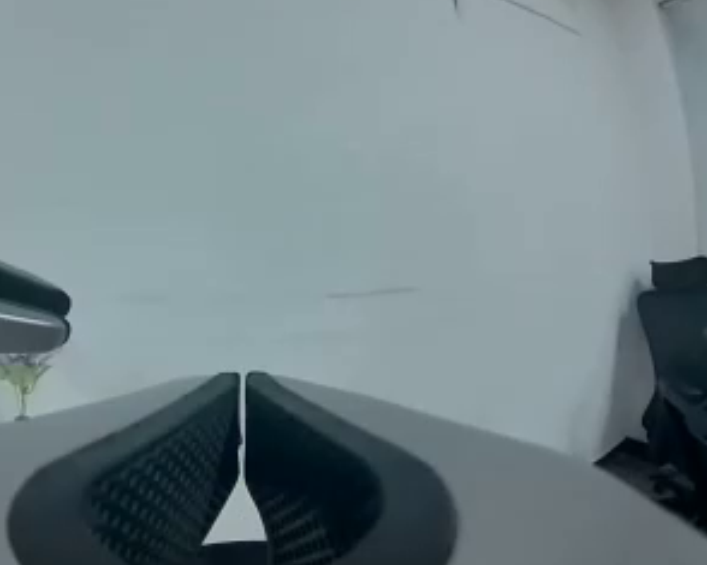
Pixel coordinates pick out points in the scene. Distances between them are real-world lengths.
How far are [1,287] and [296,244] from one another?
0.694m

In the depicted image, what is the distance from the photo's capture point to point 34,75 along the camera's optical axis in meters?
0.505

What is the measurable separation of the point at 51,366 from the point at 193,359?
0.326 meters

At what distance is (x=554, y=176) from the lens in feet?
4.404

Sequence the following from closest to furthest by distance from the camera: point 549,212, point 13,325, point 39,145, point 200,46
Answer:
point 13,325 < point 39,145 < point 200,46 < point 549,212

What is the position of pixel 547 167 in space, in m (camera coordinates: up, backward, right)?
(0.396, -1.316, 0.742)

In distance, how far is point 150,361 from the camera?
2.424 feet

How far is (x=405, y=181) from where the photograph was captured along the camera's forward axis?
1.001 meters

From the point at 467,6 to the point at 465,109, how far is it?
416mm

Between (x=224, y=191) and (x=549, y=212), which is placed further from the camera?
(x=549, y=212)

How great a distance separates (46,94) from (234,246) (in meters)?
0.561

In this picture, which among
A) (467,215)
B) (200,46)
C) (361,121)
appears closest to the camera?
(200,46)

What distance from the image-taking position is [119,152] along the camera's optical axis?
2.087 ft

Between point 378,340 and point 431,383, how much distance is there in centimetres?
25.1

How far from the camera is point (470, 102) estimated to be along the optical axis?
110.1cm

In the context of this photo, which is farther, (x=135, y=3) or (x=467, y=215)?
(x=467, y=215)

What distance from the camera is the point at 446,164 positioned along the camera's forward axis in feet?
3.507

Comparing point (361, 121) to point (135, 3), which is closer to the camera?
point (135, 3)

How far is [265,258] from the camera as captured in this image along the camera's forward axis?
32.90 inches

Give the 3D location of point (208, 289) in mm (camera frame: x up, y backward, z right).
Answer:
(-24, -779, -322)

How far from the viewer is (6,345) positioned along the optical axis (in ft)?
0.560

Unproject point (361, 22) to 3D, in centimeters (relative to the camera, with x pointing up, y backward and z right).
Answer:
(72.5, -88.7, 6.2)

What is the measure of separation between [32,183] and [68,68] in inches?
11.07
